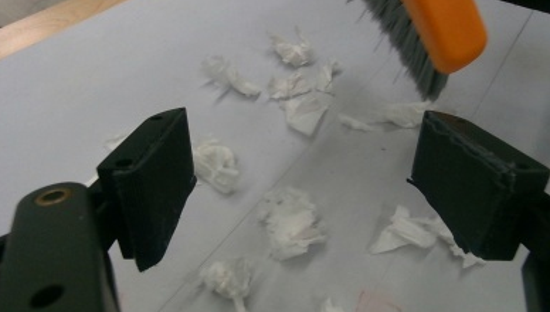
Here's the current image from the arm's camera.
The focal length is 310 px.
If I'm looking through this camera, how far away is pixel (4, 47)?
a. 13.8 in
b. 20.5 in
a
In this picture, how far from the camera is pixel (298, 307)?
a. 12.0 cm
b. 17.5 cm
b
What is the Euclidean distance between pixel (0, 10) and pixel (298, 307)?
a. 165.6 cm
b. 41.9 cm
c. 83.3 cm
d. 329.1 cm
a
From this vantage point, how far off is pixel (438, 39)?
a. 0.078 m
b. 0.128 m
b
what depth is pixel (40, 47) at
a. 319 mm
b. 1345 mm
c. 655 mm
a
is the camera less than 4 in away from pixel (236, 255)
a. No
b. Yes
a
